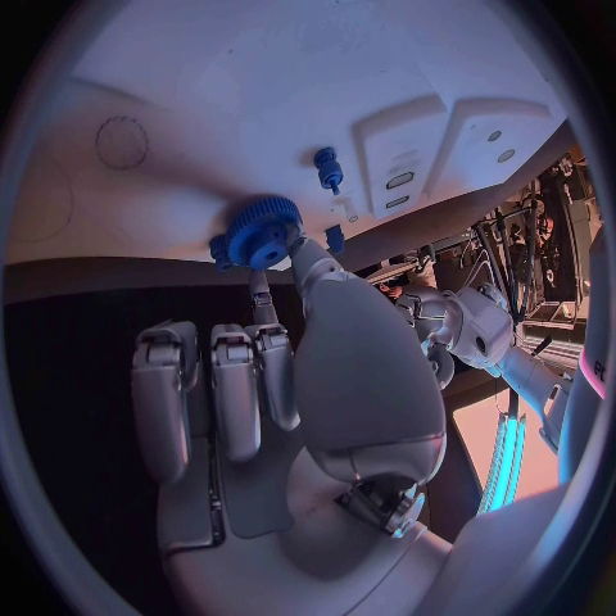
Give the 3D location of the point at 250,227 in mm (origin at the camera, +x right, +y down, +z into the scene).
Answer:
(-35, -43, 110)

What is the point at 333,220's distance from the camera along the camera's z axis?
0.559 feet

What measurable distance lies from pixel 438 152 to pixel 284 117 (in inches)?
4.15

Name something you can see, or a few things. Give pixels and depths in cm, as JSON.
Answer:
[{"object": "gear", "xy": [263, 231], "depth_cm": 11.7}, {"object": "small blue peg", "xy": [329, 168], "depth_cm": 8.3}]

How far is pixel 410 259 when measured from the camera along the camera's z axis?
1374mm

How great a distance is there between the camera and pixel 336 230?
0.184 m

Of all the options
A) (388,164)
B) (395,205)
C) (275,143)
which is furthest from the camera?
(395,205)

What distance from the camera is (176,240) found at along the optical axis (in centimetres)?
10.9

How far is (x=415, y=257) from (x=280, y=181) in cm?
163.9

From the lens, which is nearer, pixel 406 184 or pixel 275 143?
pixel 275 143

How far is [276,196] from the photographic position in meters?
0.111

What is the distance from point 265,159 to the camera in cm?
7.8

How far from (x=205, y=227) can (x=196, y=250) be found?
3.4 cm

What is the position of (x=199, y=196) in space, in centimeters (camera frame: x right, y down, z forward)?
(-6.1, -5.2, 8.3)

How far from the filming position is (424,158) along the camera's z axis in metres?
0.086

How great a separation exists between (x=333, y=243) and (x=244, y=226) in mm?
109

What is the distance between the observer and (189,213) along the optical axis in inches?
3.59
